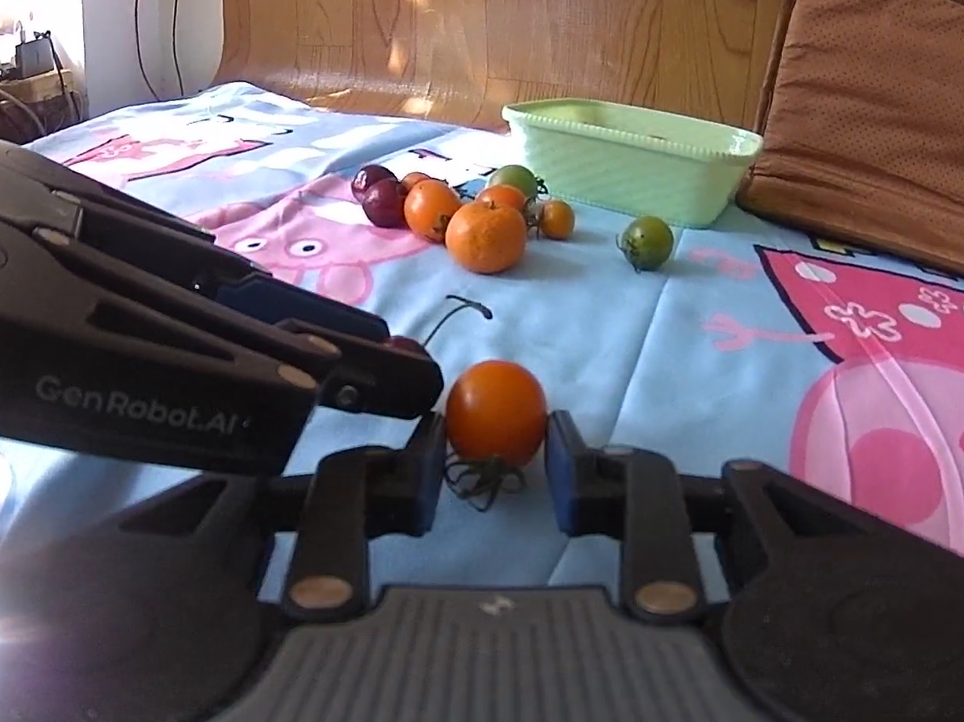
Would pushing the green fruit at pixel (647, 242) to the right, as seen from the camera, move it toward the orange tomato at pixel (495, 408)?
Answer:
no
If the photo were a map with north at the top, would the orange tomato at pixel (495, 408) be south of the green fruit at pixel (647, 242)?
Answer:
yes
